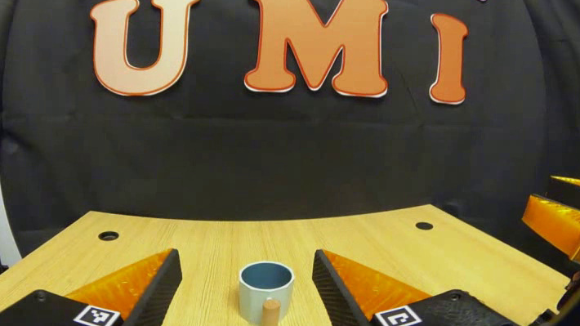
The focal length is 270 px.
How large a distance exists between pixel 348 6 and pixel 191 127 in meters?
0.59

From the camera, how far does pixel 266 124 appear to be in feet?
2.20

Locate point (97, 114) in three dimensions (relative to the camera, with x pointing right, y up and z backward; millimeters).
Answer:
(-528, 142, -568)

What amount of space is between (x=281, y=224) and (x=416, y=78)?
2.000 feet

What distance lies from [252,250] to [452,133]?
73.2cm

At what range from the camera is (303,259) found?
1.758 ft

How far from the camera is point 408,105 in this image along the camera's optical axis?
27.23 inches

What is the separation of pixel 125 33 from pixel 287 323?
824 mm

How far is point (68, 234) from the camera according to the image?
475 millimetres

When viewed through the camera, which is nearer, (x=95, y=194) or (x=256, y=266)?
(x=256, y=266)

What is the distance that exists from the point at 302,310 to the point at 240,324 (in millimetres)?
103

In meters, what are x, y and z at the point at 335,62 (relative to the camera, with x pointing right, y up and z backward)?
(0.132, 0.303, -0.655)

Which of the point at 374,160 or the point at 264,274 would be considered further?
the point at 374,160

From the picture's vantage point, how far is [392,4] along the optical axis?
0.61 meters

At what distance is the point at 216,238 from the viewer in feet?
1.95

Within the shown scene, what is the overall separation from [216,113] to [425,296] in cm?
63.8

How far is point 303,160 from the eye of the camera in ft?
2.36

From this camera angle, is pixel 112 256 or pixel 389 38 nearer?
pixel 112 256

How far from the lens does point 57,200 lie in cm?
59.9

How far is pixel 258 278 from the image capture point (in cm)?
37.4

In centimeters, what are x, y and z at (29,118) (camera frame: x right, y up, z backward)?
(-81.4, 13.8, -50.1)
